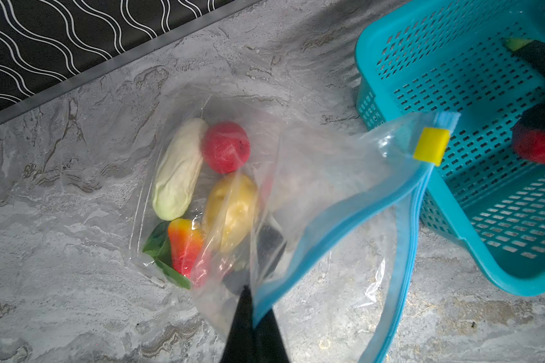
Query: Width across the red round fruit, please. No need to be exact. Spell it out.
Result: sixty-one millimetres
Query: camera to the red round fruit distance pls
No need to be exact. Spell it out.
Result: two hundred sixty-five millimetres
